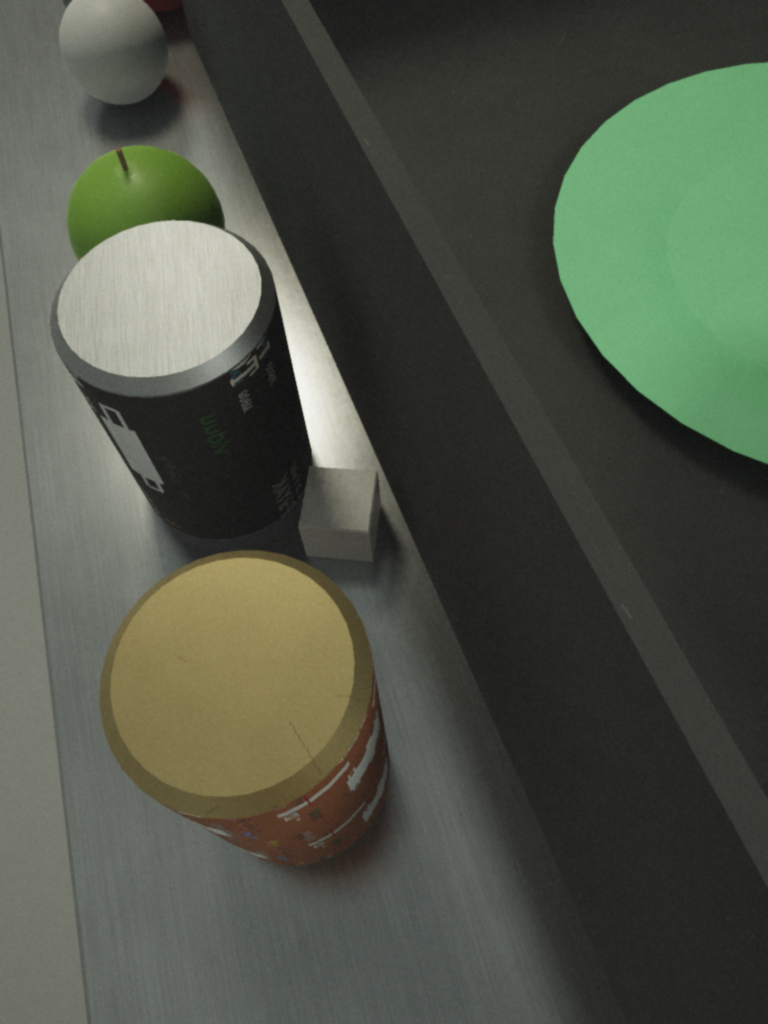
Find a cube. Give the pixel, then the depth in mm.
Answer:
[340,513], 323 mm

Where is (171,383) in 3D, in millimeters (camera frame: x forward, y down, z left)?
(256, -39, 65)

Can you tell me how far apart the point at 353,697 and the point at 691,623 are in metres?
0.179

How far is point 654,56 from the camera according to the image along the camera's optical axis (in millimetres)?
481

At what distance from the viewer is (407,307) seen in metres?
0.222

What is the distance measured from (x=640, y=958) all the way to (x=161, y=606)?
0.155m

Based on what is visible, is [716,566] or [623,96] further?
[623,96]

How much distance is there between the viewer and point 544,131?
45.6 centimetres

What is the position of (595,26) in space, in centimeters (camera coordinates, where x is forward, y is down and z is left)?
(49.6, -28.8, -12.5)

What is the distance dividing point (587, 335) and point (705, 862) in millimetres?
282

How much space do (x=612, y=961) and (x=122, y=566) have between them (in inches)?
9.09

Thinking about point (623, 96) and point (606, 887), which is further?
point (623, 96)

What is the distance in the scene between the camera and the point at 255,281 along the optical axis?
27.1 centimetres

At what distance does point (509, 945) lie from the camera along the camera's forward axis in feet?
0.907

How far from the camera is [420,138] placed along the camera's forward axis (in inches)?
18.00

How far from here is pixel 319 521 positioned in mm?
322

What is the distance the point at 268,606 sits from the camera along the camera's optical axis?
0.673 ft
